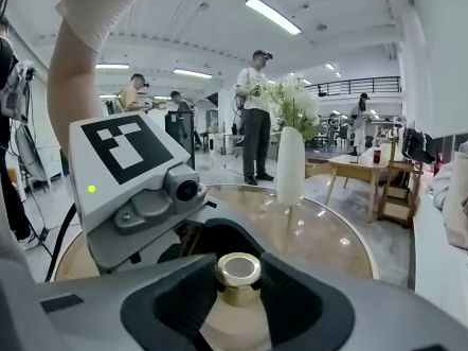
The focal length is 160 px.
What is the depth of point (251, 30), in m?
2.721
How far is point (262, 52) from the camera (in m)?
1.876
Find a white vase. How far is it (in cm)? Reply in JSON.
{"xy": [292, 150], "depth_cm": 40.3}
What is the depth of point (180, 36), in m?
2.805
